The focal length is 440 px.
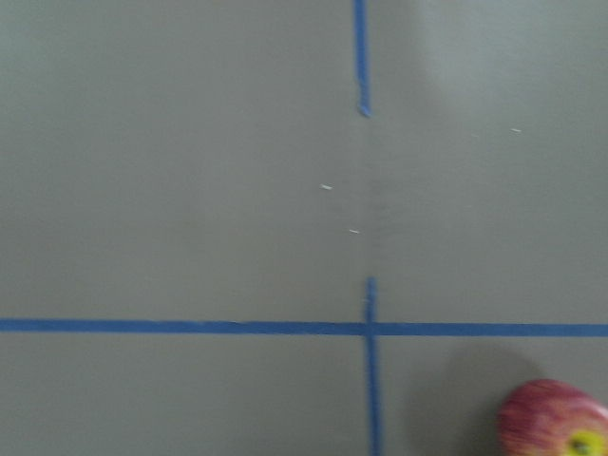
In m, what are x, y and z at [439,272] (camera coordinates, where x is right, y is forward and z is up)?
(0.101, 0.330, -0.031)

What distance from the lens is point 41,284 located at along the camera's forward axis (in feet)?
1.048

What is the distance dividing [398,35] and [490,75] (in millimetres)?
79

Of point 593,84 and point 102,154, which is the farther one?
point 593,84

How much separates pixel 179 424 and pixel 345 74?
0.288 metres

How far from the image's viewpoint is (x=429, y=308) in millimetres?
327

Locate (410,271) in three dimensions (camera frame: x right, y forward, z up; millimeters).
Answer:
(79, 329, -30)

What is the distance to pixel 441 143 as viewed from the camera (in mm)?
341

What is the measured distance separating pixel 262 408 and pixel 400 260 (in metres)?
0.146

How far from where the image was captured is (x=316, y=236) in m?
0.331

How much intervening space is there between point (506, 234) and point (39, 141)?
35.8 cm

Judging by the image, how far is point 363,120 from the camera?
341 millimetres

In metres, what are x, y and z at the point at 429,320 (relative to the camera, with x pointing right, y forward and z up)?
(0.092, 0.326, -0.066)

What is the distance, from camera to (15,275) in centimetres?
31.9

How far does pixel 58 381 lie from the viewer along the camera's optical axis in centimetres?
31.3

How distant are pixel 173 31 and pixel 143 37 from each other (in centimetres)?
2.3

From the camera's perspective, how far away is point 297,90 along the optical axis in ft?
1.121

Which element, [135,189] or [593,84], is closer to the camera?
[135,189]

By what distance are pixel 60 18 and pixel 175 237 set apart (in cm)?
19.3

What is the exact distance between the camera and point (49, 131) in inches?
13.00
